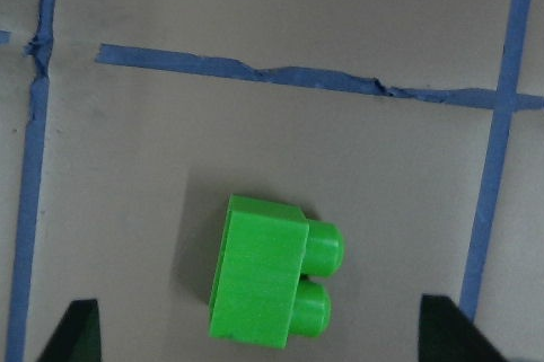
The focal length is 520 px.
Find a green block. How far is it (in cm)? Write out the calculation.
Location: (264, 301)
Opposite edges: (263, 345), (290, 205)
Size in the image = sqrt((290 - 263)**2 + (345 - 205)**2) = 143 px
True size ~ 6.8 cm
Distance = focal length * true size / size in the image = 520 * 6.8 / 143 = 24.7 cm
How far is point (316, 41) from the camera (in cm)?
26.7
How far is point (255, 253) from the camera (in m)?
0.246
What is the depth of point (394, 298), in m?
0.282
